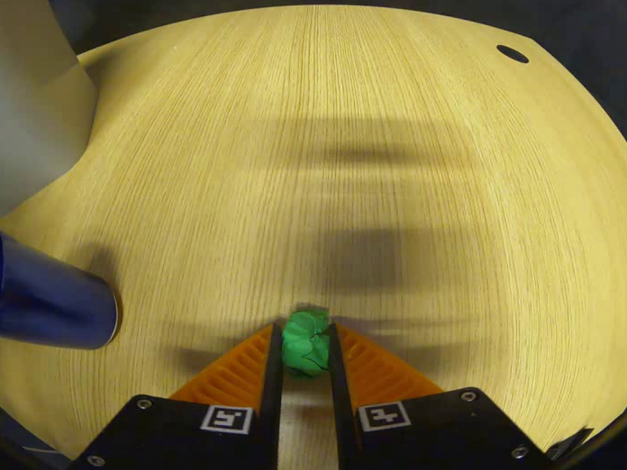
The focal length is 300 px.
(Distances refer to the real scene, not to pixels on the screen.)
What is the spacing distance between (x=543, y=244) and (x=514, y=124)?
0.425 ft

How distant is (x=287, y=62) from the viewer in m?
0.244

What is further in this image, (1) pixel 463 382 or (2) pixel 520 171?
(2) pixel 520 171

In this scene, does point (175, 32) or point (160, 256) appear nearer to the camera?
point (160, 256)

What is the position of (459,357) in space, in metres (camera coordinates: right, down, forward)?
(0.084, 0.080, 0.139)

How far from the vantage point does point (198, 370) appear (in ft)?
0.464

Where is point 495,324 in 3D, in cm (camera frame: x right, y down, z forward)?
(11.1, 6.3, 14.4)

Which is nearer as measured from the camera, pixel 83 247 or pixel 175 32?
pixel 83 247

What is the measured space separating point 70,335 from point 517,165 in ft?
1.098

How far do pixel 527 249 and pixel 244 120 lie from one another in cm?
23.9

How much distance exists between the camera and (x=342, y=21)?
0.943 feet

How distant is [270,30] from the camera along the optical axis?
28.3cm

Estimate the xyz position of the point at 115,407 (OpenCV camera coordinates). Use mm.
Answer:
(-128, 137, 128)

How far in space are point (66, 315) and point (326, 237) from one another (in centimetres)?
16.0

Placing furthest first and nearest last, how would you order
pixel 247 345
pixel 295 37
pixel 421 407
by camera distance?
pixel 295 37, pixel 247 345, pixel 421 407

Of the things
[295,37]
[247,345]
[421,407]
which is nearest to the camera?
[421,407]

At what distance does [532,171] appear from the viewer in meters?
0.184

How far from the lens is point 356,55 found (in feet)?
0.805

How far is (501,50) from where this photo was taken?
0.260 metres

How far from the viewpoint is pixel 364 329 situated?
0.490 ft

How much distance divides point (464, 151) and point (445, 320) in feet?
0.455

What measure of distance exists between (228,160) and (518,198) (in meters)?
0.217

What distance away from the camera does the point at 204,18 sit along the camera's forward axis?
32.9 cm
